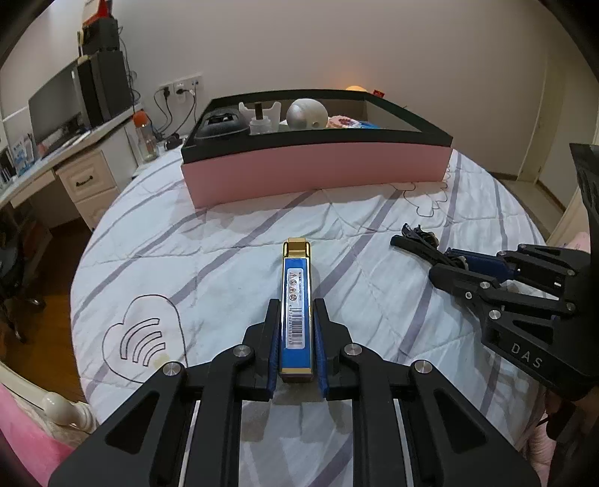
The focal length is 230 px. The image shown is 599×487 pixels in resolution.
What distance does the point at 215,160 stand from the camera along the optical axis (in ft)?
0.564

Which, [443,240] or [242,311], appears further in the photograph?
[443,240]

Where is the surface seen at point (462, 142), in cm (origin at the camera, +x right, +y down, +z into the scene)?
(148.5, -90.7, 147.3)

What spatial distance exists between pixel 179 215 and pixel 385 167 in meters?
0.201

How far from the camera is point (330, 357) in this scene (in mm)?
75

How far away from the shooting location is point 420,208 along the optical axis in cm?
19.3

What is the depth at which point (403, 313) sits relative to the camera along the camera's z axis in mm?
123

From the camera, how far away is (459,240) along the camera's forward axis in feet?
0.536

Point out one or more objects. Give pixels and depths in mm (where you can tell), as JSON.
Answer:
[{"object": "hair clip", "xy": [414, 236], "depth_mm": 156}, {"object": "grey ball", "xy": [307, 114], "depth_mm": 203}, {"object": "striped quilt", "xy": [225, 262], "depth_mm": 151}, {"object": "white bottle", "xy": [260, 122], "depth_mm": 196}, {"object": "orange-capped bottle", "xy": [144, 137], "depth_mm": 839}, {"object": "monitor", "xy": [56, 109]}]

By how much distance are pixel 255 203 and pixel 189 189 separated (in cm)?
6.1

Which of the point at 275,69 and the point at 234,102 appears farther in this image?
the point at 275,69

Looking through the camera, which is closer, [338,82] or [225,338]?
[225,338]

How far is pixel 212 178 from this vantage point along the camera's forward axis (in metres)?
0.183

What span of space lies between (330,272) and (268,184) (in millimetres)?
100

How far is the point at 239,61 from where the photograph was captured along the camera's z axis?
902 mm

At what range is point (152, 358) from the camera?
0.101 meters

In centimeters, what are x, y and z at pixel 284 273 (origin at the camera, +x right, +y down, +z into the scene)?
(-0.5, 1.4, 12.2)

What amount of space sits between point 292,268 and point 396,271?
0.241 feet
